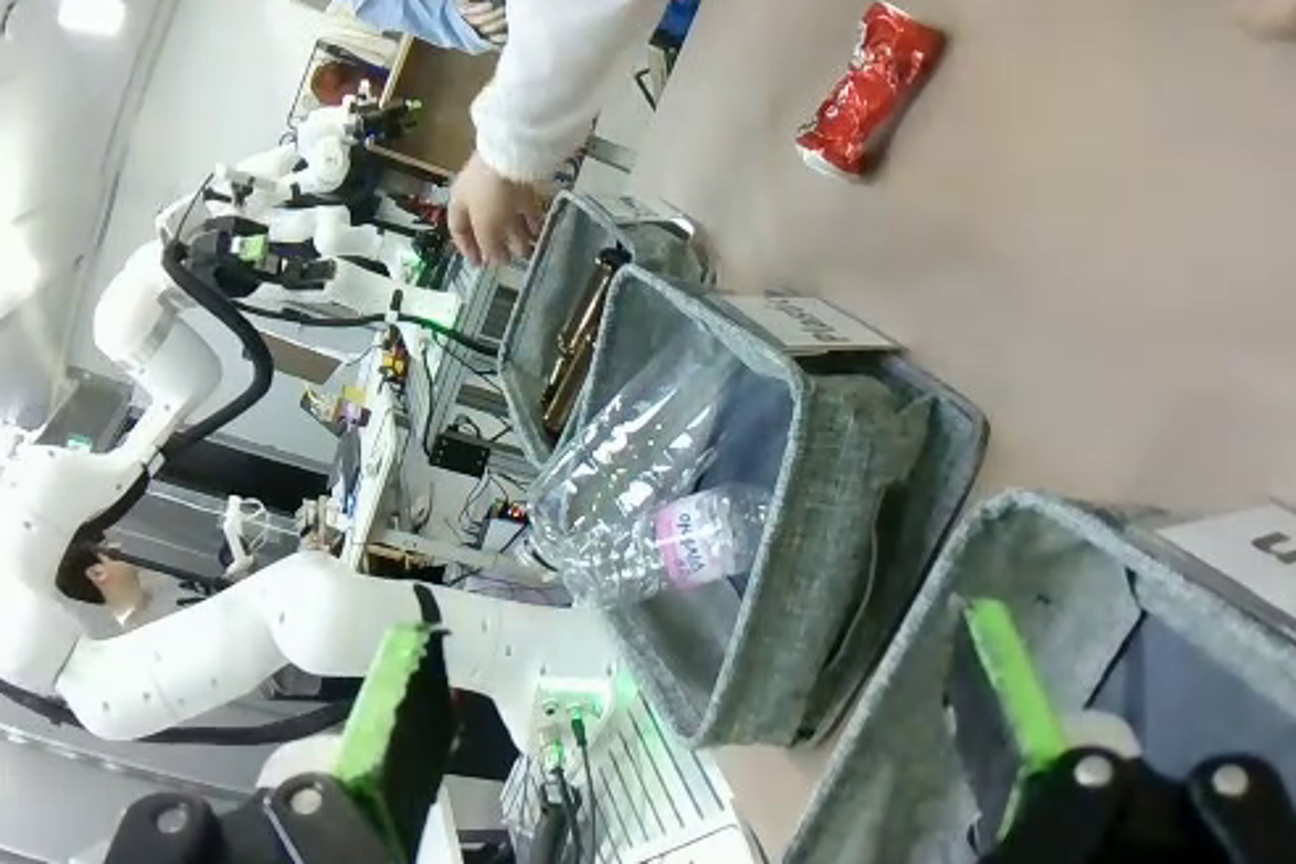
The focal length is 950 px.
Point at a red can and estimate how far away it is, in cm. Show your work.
Location: (867, 85)
Opposite edges: (840, 79), (905, 114)
Size in the image = √((905 − 840)² + (114 − 79)²) = 74 px
Actual size ≈ 5.0 cm
Distance from the camera = focal length × actual size ÷ size in the image = 950 × 5.0 ÷ 74 = 64.2 cm
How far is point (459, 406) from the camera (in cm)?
260.6
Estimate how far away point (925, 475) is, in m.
0.48
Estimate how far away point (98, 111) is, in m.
4.32
